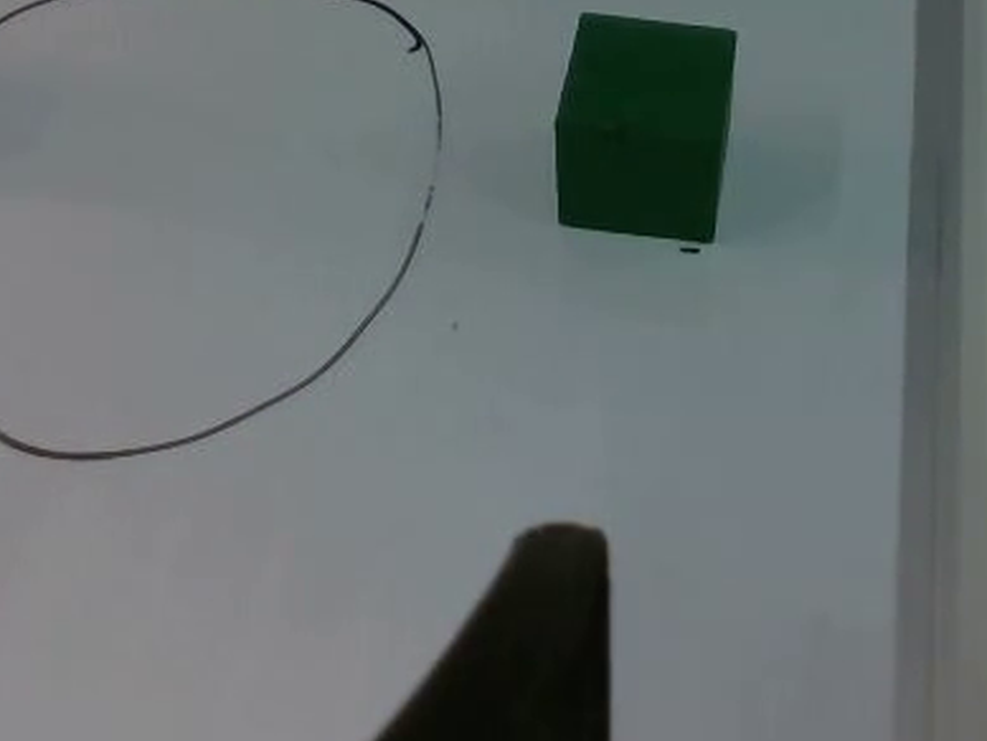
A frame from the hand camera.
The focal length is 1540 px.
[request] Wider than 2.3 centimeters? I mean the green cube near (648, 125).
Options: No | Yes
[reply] Yes
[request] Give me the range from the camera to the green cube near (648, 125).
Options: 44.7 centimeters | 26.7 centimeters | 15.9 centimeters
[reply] 44.7 centimeters
